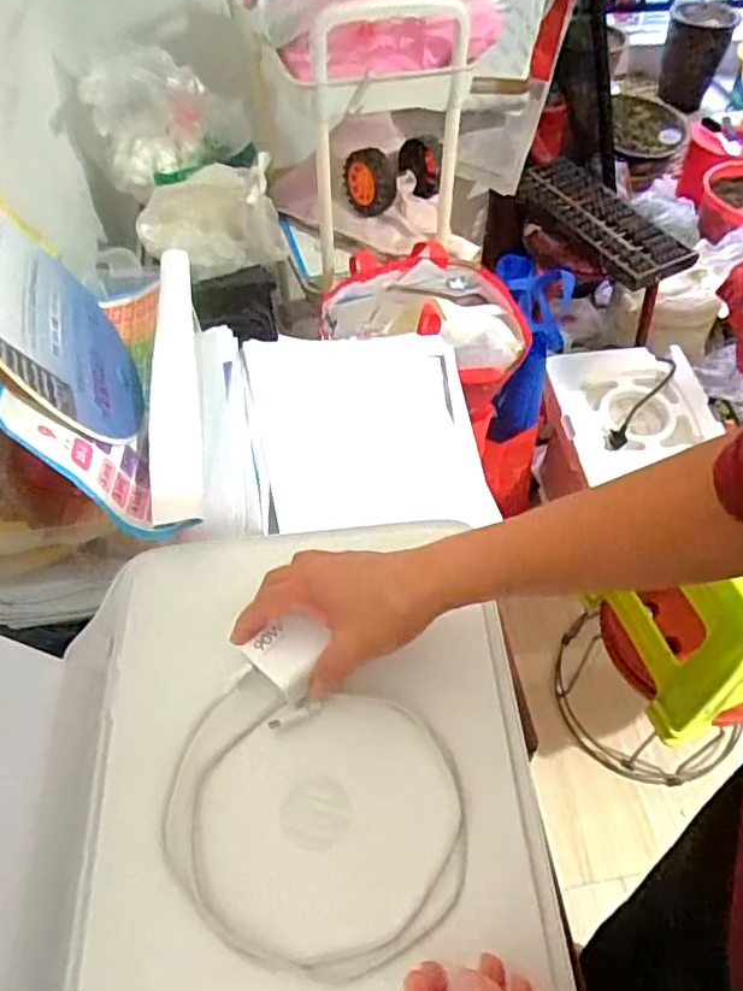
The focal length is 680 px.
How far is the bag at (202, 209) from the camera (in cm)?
91.4
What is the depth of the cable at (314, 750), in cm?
40.2
